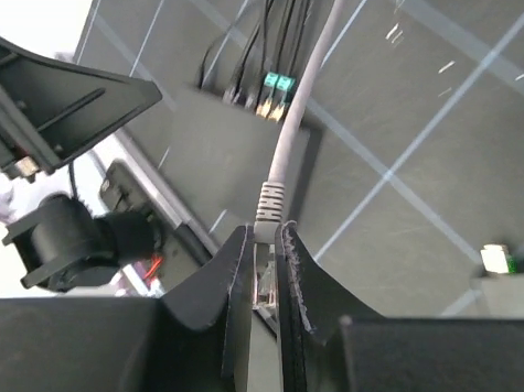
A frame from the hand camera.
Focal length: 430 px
Q: How far back from the lens is the switch seen at (216, 146)?
A: approximately 44.2 cm
Q: How wide do my fingers need to spread to hold the green-tipped connector seen at (497, 260)?
A: approximately 1.9 cm
Q: Tell me how far into the scene the green-tipped connector seen at (497, 260) sits, measured from the camera.
A: approximately 28.8 cm
